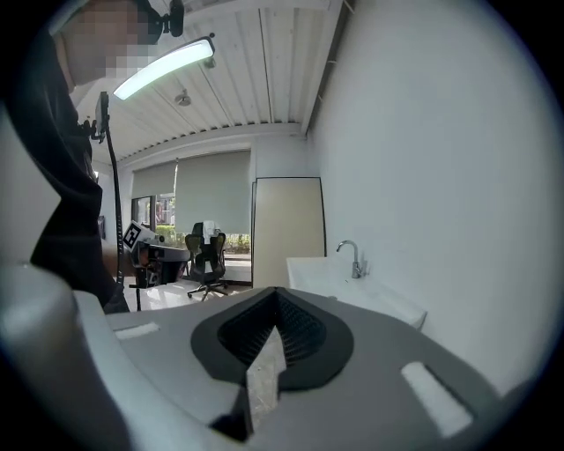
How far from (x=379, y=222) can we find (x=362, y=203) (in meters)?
0.22

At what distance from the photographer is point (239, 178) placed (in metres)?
2.49

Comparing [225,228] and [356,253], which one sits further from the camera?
[225,228]

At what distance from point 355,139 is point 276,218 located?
1.25 metres

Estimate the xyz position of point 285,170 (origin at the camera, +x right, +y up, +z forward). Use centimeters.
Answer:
(15.2, 87.6, 226.0)

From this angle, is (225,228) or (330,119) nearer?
(330,119)

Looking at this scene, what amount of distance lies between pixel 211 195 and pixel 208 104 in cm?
165.2

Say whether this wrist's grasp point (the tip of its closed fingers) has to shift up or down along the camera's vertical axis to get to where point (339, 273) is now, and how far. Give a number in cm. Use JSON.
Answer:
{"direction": "down", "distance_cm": 37.2}

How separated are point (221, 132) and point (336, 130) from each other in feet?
6.92

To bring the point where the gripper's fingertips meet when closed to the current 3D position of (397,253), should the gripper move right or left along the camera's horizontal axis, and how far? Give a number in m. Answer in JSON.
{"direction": "right", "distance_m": 0.606}

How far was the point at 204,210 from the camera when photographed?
2.49m

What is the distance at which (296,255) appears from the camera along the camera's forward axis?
5.392 ft

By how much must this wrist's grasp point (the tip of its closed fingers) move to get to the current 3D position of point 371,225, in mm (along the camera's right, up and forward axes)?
(611, 15, 643)

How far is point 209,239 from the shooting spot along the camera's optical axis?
1.58m

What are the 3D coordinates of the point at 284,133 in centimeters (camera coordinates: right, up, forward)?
(12.8, 160.1, 220.2)

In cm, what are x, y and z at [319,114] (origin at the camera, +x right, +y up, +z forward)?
(61.4, 154.6, 158.8)

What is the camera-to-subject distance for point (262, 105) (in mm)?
1705

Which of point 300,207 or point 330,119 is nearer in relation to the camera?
point 330,119

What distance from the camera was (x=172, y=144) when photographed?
2.20 m

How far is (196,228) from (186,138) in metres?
2.09

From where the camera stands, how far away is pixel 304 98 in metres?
1.53

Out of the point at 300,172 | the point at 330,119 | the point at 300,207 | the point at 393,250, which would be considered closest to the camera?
the point at 393,250

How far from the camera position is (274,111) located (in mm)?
1857

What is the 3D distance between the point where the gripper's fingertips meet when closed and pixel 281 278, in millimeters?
1640

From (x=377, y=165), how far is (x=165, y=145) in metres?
3.71

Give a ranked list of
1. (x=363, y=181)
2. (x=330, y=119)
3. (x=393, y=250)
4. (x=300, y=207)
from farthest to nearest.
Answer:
(x=300, y=207) > (x=330, y=119) > (x=363, y=181) > (x=393, y=250)

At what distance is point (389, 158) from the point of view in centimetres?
55.0
